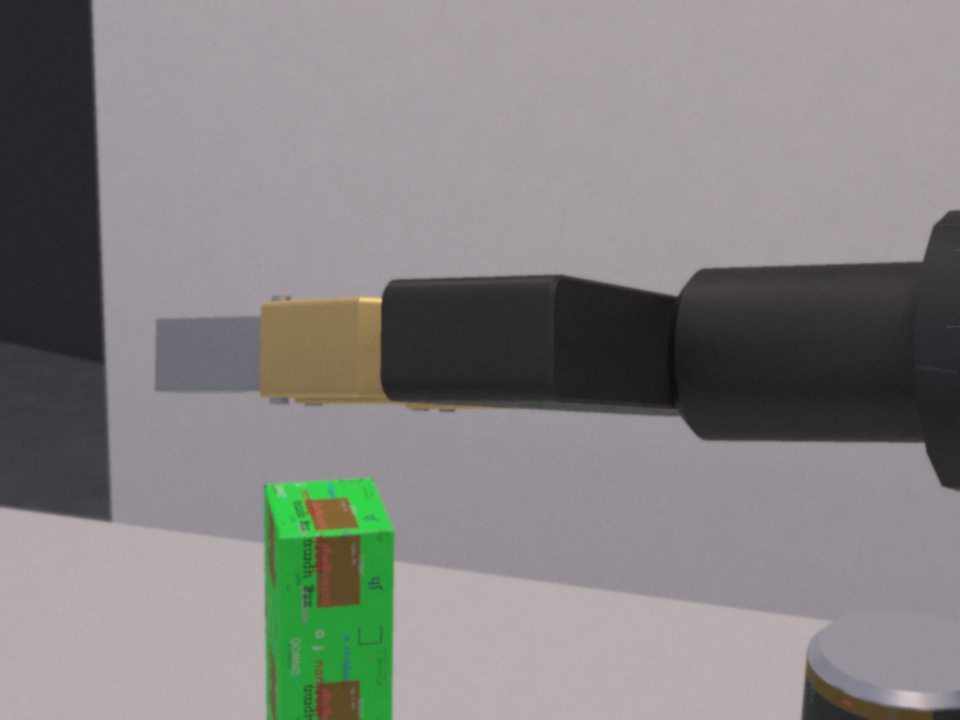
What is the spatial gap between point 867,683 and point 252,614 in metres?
0.379

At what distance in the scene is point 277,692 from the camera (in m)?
0.754

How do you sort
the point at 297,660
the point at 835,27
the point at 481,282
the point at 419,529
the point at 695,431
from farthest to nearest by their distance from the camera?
the point at 419,529, the point at 835,27, the point at 297,660, the point at 695,431, the point at 481,282

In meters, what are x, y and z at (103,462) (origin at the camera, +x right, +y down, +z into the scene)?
(-0.643, 0.175, 3.638)

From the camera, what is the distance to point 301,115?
1.229 metres

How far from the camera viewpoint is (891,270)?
0.467 metres

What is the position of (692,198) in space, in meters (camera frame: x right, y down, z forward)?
(0.118, -0.090, 1.185)

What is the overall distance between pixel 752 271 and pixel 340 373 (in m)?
0.096

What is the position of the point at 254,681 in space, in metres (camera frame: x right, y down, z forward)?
(-0.105, 0.149, 0.989)

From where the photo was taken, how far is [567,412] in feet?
4.090

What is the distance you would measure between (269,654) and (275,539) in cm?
6.0

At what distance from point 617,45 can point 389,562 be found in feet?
1.665

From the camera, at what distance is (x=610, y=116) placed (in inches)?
46.53

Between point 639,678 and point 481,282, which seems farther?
point 639,678

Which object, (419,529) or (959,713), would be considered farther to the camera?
(419,529)

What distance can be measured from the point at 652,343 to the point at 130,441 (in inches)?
35.19

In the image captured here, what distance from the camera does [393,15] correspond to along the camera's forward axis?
119.5cm

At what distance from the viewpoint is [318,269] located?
1258 millimetres

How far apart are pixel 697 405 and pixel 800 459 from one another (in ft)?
2.467

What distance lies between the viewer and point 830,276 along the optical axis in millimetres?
471

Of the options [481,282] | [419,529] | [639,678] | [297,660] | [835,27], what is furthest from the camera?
[419,529]

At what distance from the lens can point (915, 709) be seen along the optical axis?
76.3cm

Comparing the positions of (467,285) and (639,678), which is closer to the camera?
(467,285)
